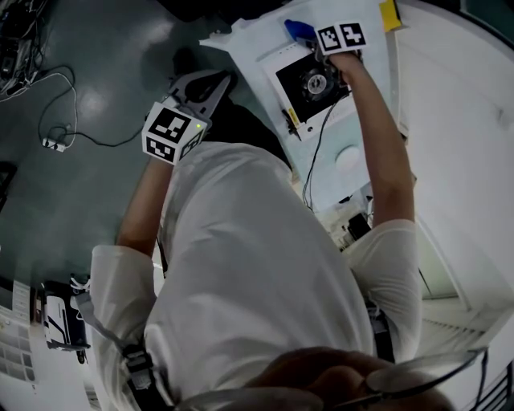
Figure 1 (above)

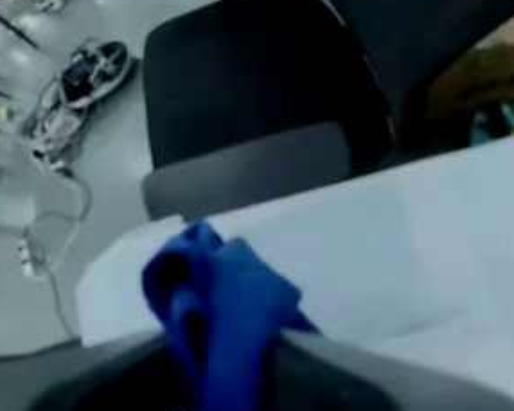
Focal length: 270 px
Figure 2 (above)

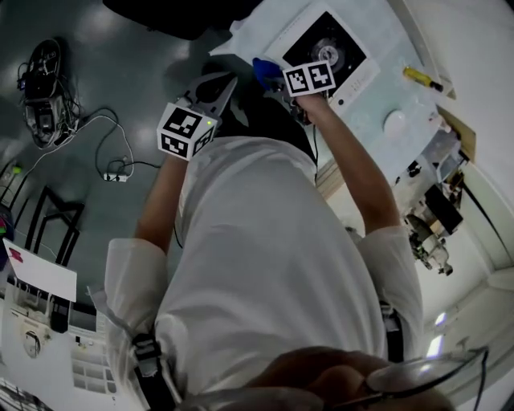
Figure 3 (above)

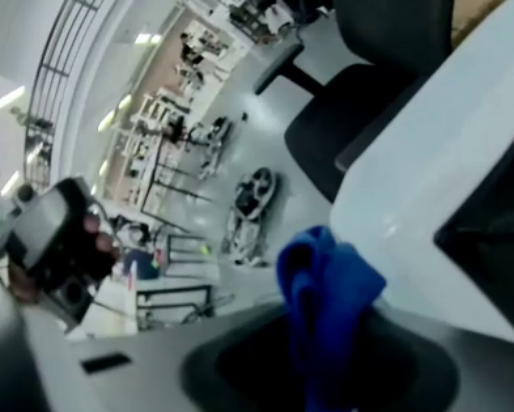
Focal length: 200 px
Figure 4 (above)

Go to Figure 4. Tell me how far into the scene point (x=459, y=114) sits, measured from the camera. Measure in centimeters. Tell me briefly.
Depth: 11.4 cm.
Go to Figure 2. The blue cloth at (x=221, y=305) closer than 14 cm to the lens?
Yep
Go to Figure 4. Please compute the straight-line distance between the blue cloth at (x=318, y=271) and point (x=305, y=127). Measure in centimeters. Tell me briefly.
About 70.1 cm apart.
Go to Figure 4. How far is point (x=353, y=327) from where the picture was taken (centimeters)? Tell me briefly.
Looks like 7.4 cm.
